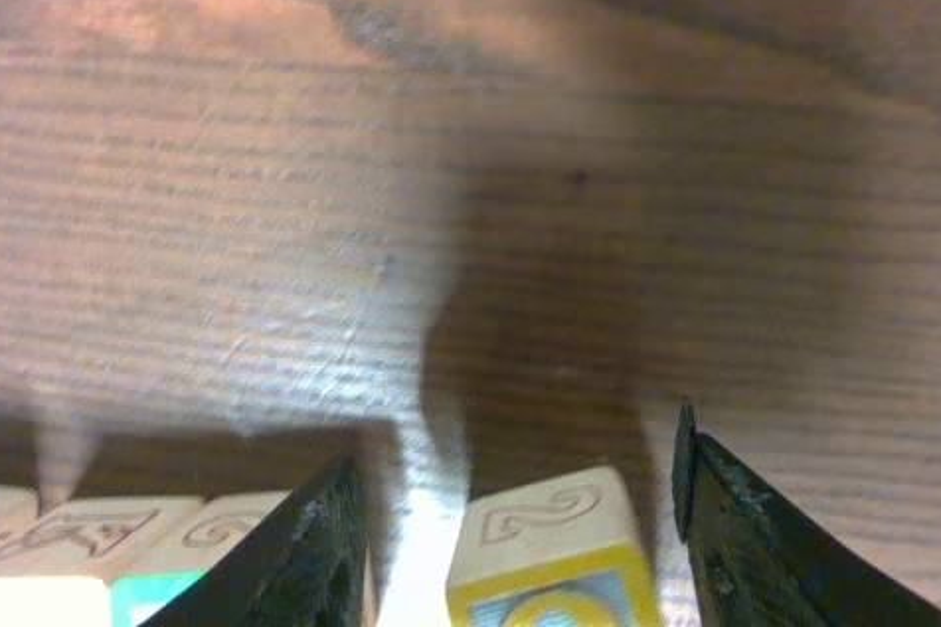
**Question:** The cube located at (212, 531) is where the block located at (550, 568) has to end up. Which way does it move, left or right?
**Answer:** left

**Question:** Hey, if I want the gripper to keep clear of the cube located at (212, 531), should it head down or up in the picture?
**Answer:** up

